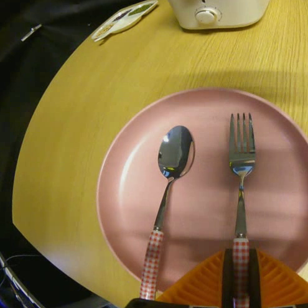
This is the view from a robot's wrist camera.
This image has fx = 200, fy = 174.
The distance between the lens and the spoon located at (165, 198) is 178 mm.
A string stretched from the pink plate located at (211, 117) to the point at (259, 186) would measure 86 mm.
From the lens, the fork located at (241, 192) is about 144 mm away.
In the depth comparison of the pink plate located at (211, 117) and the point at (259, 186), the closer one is the point at (259, 186).
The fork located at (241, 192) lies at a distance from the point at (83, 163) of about 204 mm.
